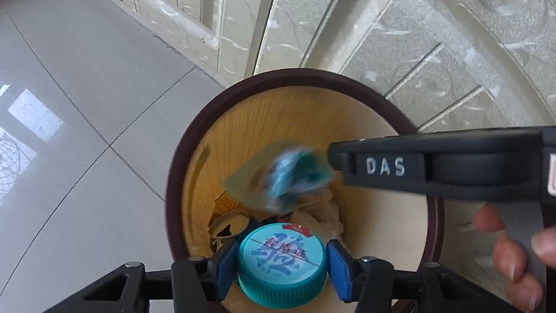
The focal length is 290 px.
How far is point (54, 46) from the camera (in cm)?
45.4
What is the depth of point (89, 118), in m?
0.443
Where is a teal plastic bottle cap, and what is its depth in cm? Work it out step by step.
Pixel: (282, 263)
Edges: (237, 266), (326, 266)
Apparent size = 326 - 237 = 89 px
True size: about 4.2 cm
Distance = focal length * true size / apparent size = 290 * 4.2 / 89 = 13.7 cm
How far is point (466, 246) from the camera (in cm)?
35.4
